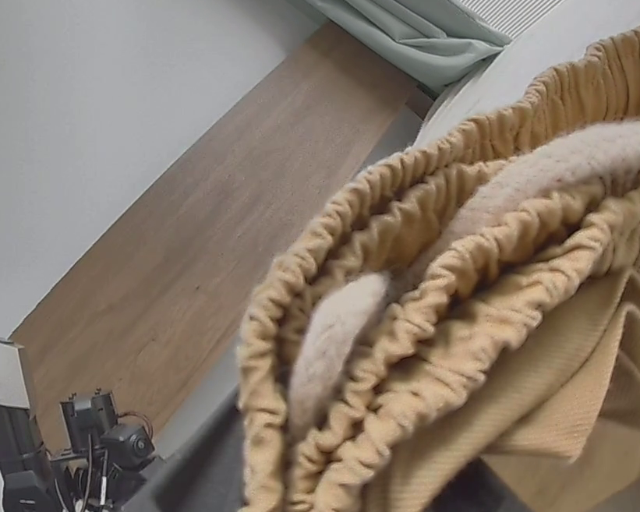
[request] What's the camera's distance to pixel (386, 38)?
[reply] Around 110.6 centimeters
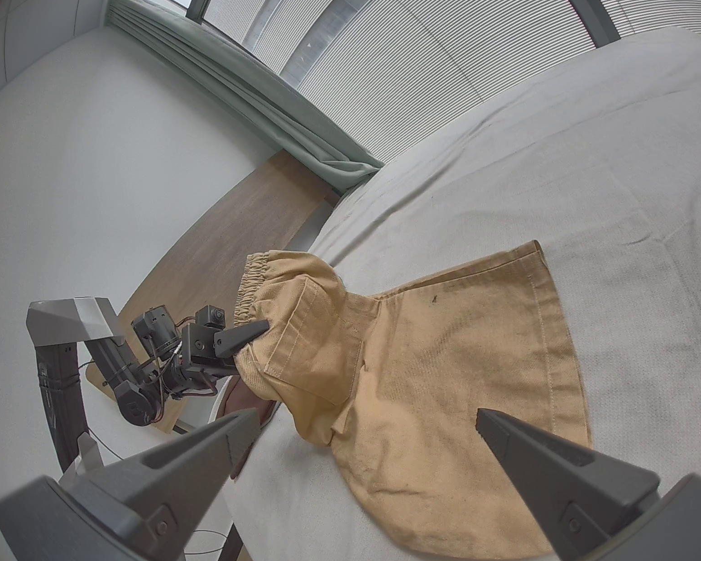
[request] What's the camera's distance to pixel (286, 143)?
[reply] Around 118.4 centimeters
